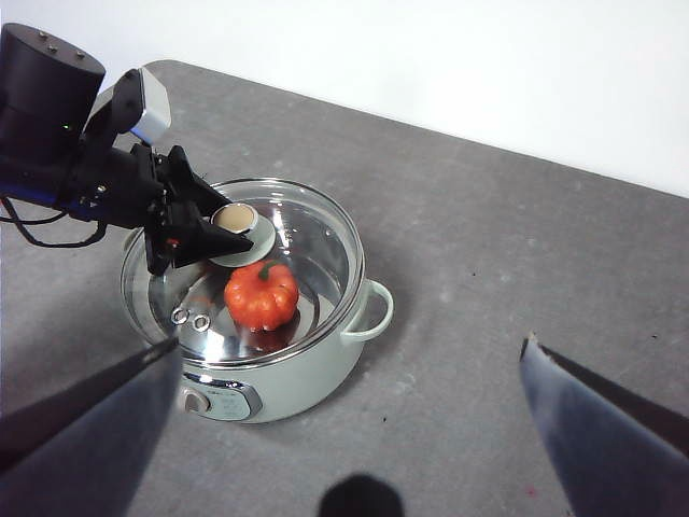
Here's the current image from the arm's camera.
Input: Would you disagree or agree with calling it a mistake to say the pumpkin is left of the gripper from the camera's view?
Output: disagree
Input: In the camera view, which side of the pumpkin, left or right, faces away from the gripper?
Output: left
